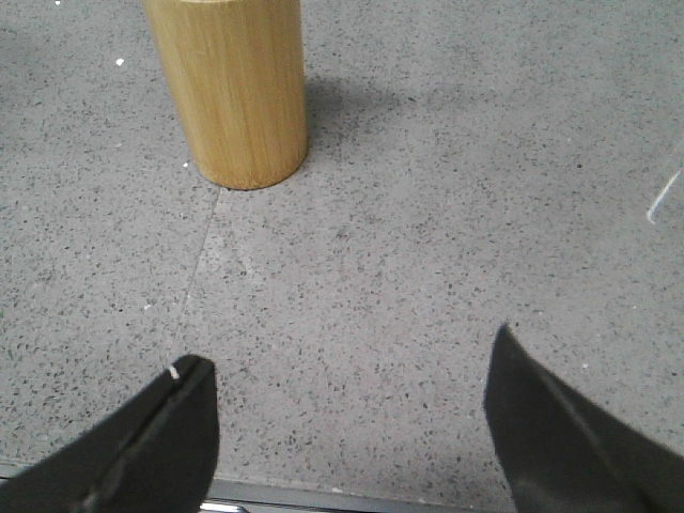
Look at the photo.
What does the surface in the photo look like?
Grey, speckled and pitted, like stone or concrete

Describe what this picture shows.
A tan, wooden-looking cylinder stands on a speckled grey surface, with two blurry dark gripper fingers at the bottom of the view.

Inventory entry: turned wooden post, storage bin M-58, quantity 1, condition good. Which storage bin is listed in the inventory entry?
M-58

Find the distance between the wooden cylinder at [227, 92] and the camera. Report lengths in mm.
Roughly 280 millimeters

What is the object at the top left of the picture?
A tan, wooden-looking cylinder

